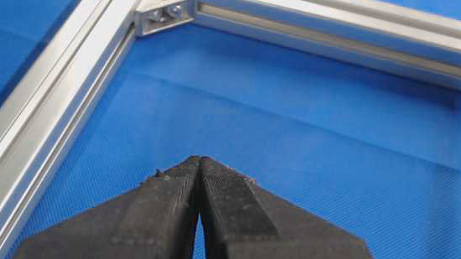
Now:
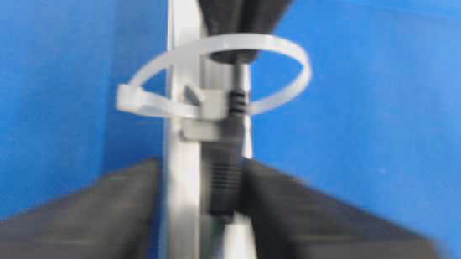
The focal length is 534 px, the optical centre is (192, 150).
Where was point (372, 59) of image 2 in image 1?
out of view
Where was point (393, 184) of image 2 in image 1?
out of view
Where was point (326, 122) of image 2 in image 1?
out of view
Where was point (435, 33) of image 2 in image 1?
out of view
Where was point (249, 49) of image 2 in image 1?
out of view
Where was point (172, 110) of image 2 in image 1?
out of view
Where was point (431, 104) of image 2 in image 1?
out of view
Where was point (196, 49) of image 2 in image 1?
out of view
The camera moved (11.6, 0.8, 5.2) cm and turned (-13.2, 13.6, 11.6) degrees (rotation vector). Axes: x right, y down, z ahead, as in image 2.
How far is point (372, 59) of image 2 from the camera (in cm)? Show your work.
Same point in image 1: out of view, so can't triangulate
Depth by eye: about 25.2 cm
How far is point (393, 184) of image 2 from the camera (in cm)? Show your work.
Same point in image 1: out of view, so can't triangulate
Depth by eye: about 22.3 cm
